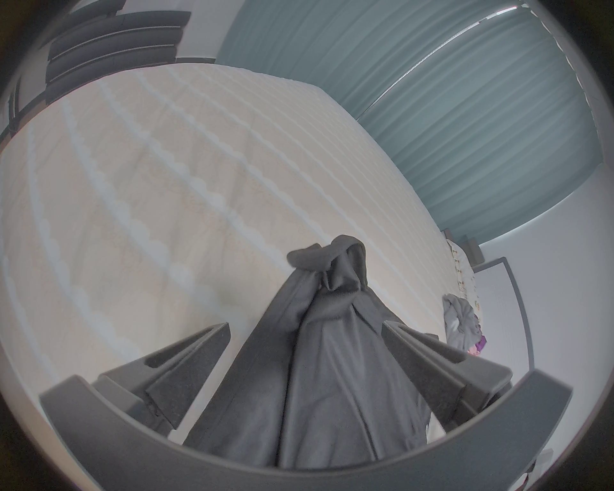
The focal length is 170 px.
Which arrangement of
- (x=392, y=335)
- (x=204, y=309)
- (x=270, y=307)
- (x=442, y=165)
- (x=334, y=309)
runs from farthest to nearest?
(x=442, y=165)
(x=334, y=309)
(x=270, y=307)
(x=204, y=309)
(x=392, y=335)

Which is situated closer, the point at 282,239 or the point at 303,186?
the point at 282,239

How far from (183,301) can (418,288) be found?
0.47 m

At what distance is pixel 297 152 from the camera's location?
28.4 cm

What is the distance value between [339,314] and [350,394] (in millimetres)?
104

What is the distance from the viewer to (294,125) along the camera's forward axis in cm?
33.1

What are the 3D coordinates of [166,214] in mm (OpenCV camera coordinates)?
(-127, -28, 122)

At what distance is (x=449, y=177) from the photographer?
3.423 ft

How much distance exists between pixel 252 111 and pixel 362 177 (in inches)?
12.56

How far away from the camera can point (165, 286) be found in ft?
0.34

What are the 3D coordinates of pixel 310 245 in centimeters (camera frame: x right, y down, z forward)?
(0.5, -0.1, 20.9)

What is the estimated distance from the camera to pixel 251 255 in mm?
158

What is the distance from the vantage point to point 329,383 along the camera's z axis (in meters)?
0.14

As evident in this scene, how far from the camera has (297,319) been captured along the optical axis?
155 mm

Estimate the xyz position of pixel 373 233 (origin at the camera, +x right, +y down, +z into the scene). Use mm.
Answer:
(136, -25, 325)

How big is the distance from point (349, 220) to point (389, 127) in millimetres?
1255

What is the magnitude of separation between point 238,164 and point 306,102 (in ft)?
1.71

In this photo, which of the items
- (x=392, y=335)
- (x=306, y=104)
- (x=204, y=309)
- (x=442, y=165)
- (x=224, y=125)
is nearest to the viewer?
(x=392, y=335)

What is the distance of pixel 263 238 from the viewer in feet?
0.57

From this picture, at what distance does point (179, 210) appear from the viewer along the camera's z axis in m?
0.13

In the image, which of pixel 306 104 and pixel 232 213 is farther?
pixel 306 104

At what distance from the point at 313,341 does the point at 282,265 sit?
0.281 feet

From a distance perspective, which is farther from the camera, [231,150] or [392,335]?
[231,150]
